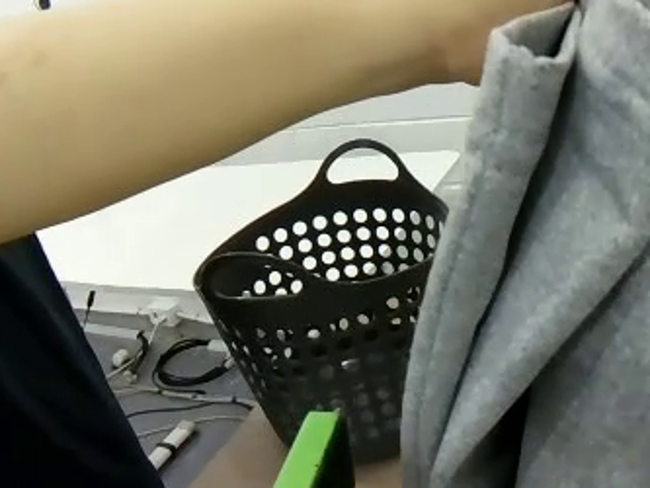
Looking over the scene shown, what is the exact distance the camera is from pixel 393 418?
0.627 meters

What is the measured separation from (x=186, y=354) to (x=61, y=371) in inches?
82.19

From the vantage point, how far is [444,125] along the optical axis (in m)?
1.800

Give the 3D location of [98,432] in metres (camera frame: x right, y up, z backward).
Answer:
(-0.220, -0.182, -0.644)

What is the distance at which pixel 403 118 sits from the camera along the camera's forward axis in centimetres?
183.8

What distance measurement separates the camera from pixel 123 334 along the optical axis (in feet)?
9.681

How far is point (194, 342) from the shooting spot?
2.682 metres

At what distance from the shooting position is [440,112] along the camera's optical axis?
1.788 m

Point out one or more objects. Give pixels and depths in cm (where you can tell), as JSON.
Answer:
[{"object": "pants", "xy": [594, 285]}, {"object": "basket", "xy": [323, 305], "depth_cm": 54.5}]

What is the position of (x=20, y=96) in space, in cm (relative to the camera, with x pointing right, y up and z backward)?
(-9.8, 4.4, -20.8)

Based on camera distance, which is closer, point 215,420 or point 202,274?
point 202,274

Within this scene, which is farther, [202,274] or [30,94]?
[202,274]

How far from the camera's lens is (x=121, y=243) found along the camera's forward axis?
1.334m

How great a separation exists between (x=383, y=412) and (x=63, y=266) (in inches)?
34.50

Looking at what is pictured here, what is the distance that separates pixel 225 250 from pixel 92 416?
0.699 ft

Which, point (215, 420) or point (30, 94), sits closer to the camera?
point (30, 94)

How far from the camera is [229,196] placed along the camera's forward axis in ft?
4.737

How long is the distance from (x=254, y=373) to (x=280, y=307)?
105mm
